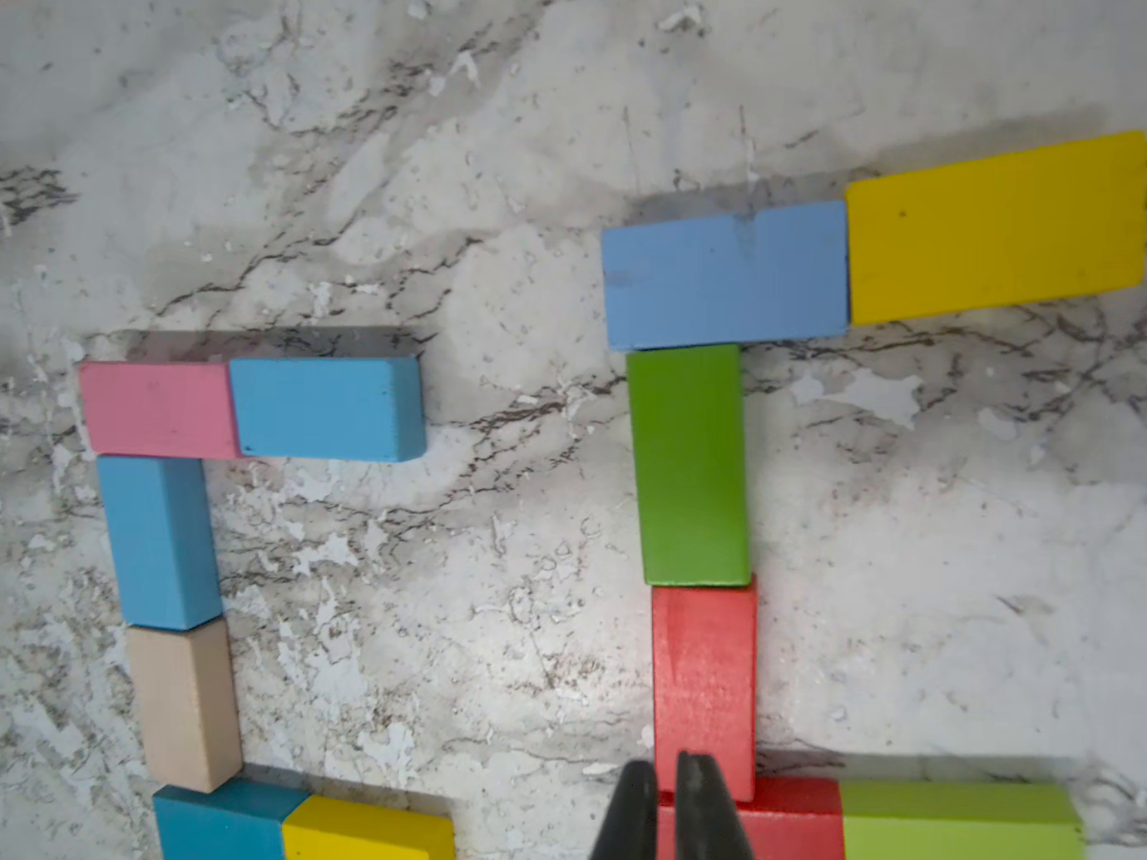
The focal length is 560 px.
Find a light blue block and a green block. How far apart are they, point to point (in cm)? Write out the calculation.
Light blue block: at (713, 280), depth ≈ 13.9 cm
Green block: at (951, 848), depth ≈ 15.4 cm
Offset across the image ≈ 15.6 cm
Depth offset = 15.4 - 13.9 = 1.5 cm
Total distance = √(offset across the image² + depth offset²) = √(15.6² + 1.5²) = 15.7 cm
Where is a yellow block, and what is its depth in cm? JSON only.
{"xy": [1012, 228], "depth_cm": 12.4}
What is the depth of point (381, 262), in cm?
17.2
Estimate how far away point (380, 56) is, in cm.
16.1
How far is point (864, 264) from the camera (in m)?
0.131
